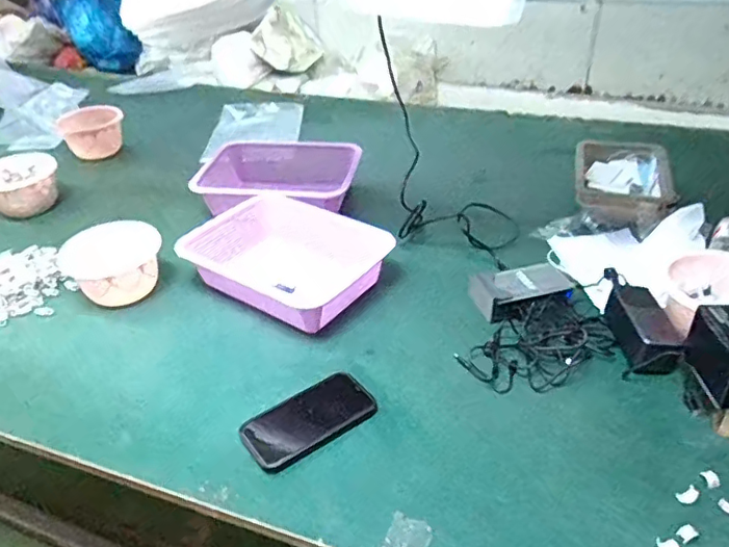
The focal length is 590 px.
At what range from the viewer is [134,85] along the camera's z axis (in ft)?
5.42

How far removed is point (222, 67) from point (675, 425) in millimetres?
2037

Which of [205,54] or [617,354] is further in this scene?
[205,54]

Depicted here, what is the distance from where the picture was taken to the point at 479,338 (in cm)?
80.0

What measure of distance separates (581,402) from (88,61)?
2289 millimetres

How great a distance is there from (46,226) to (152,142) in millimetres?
334

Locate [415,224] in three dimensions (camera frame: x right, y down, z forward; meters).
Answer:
(0.088, -0.086, 1.030)

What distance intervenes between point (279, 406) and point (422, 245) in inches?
15.57

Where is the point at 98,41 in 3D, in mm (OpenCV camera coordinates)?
(-1006, -878, 2244)

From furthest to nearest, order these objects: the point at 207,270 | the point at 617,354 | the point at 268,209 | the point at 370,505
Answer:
the point at 268,209 → the point at 207,270 → the point at 617,354 → the point at 370,505

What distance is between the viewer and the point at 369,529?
0.60m

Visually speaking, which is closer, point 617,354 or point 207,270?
point 617,354

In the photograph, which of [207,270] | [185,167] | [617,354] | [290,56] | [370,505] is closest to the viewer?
[370,505]

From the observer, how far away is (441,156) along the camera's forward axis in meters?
1.31

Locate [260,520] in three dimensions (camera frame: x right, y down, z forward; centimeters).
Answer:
(-10.6, 25.1, 60.4)

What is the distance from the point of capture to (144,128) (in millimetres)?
1423

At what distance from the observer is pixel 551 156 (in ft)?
3.70

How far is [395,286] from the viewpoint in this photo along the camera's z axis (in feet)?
3.05

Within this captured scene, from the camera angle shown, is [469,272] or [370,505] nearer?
[370,505]

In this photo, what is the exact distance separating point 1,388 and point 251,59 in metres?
1.69

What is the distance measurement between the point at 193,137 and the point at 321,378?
0.81 m

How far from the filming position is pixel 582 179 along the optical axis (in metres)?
1.07

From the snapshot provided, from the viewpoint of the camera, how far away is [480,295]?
850 mm
